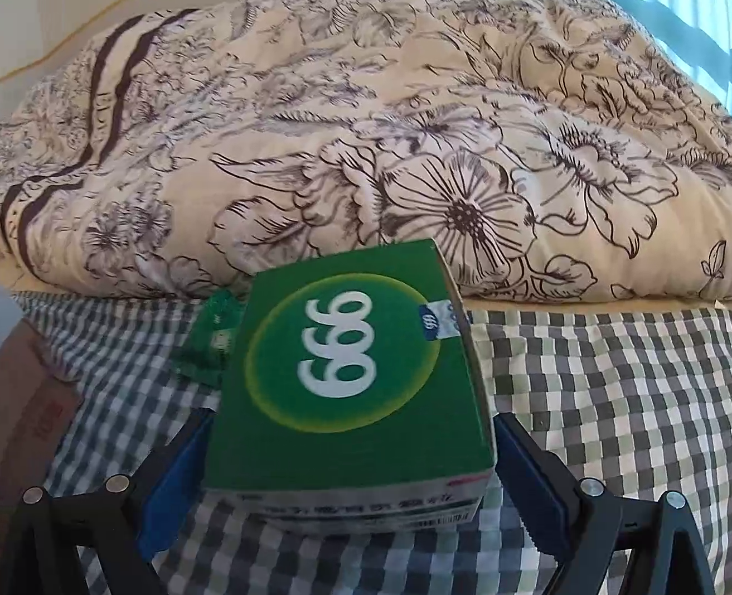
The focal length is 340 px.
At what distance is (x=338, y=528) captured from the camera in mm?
105

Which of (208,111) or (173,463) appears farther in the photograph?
(208,111)

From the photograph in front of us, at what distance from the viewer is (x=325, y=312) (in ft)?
0.362

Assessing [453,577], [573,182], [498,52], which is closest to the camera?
[453,577]

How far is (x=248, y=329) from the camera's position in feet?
0.369

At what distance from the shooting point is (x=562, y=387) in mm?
156

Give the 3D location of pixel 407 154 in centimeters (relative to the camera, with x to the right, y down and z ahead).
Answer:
(2.5, -8.6, 19.3)

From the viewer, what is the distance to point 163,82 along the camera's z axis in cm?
39.8

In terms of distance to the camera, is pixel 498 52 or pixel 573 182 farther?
pixel 498 52

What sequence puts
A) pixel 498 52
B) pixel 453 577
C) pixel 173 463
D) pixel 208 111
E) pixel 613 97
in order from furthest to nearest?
pixel 208 111 → pixel 498 52 → pixel 613 97 → pixel 453 577 → pixel 173 463

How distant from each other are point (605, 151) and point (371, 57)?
27.6 cm

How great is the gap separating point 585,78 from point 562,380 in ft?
0.890

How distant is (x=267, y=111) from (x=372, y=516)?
0.321 m

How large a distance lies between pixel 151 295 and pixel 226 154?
12.4 cm

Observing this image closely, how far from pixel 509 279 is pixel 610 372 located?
0.081 m

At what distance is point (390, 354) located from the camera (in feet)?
0.310

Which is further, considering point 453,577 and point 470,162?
point 470,162

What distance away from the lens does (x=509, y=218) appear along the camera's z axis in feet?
0.592

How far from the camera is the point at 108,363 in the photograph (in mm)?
204

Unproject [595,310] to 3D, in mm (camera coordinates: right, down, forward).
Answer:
(142, 6, 179)

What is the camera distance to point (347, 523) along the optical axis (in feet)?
0.321

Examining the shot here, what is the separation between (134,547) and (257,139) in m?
0.251

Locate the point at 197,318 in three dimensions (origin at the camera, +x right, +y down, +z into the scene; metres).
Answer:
(-0.107, 0.012, 0.201)
